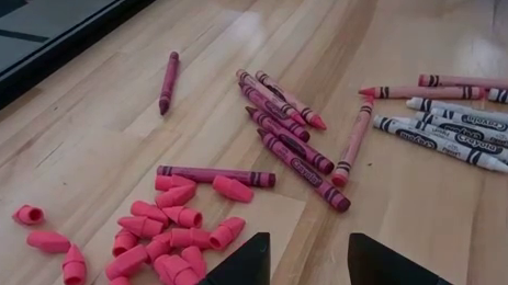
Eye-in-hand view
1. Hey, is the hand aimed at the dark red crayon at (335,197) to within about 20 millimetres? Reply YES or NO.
NO
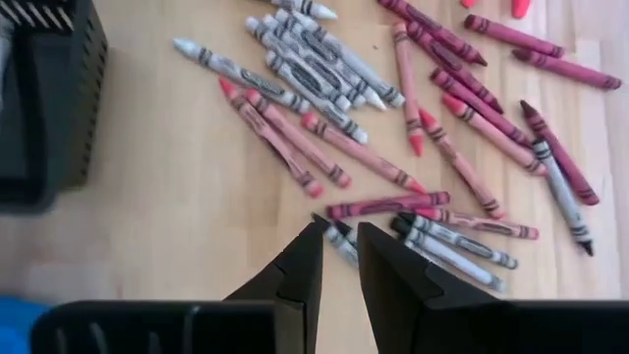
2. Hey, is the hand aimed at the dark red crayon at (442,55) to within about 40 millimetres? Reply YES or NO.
NO
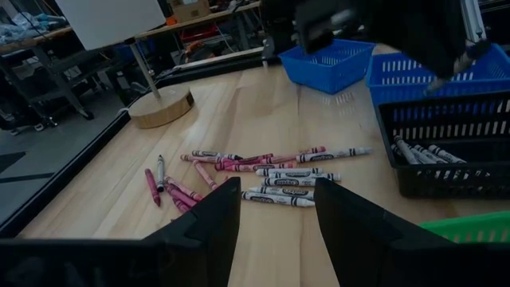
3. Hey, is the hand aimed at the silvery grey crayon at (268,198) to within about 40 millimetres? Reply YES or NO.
NO
